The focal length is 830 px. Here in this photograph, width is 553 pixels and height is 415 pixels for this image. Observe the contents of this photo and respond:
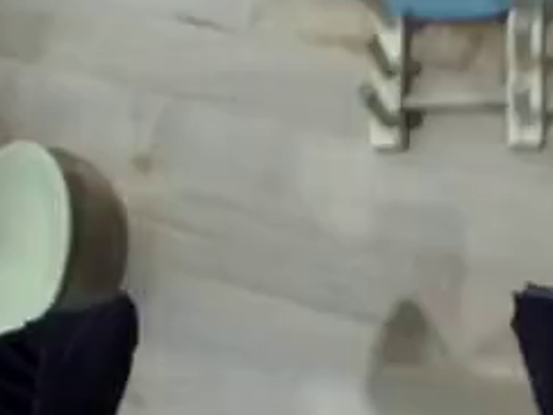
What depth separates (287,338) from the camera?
43.1 centimetres

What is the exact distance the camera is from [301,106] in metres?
0.44

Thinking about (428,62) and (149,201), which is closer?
(428,62)

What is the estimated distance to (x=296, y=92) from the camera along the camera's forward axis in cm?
44.6

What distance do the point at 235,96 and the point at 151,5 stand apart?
7.5cm

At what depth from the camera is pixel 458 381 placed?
40.2cm

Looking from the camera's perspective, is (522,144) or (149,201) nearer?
(522,144)

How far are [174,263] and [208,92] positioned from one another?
3.75 inches

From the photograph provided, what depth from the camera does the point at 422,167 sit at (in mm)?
421

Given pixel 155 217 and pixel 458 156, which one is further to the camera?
pixel 155 217

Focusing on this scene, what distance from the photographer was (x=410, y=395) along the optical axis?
40.8cm

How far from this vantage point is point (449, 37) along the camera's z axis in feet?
1.40

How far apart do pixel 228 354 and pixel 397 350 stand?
0.09m

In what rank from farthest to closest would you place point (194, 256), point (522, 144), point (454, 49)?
point (194, 256) > point (454, 49) > point (522, 144)

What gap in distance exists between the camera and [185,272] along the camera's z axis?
452mm

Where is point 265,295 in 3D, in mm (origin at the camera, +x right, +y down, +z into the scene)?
(-6, 46, 437)

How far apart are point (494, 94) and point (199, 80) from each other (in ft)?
0.53

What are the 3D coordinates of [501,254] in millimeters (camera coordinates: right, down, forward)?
(111, 23, 403)

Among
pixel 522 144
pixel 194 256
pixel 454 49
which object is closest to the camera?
pixel 522 144

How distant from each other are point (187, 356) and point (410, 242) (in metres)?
0.13

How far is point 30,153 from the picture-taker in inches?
18.31

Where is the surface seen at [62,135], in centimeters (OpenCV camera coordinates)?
(-12.1, -4.0, 48.5)
